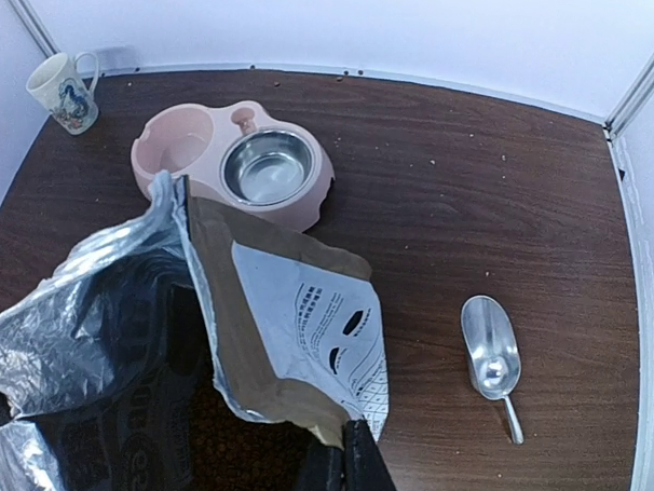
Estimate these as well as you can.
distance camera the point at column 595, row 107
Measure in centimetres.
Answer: 51.2
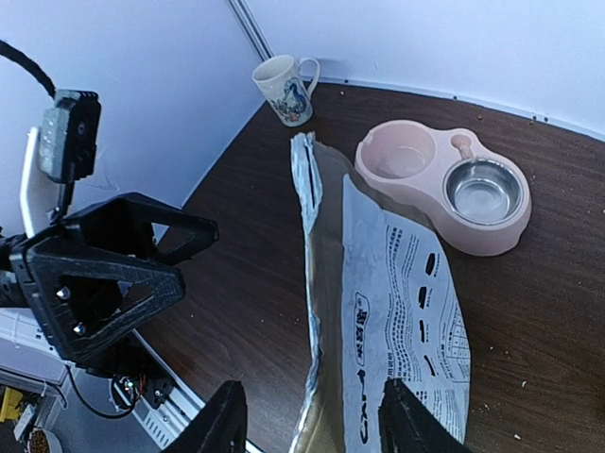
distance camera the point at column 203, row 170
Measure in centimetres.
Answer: 76.1
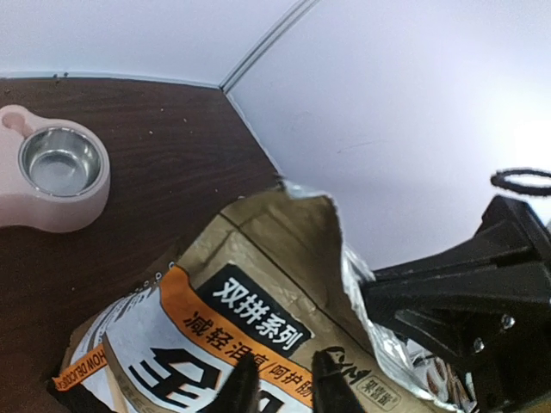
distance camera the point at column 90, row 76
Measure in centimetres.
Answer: 45.4
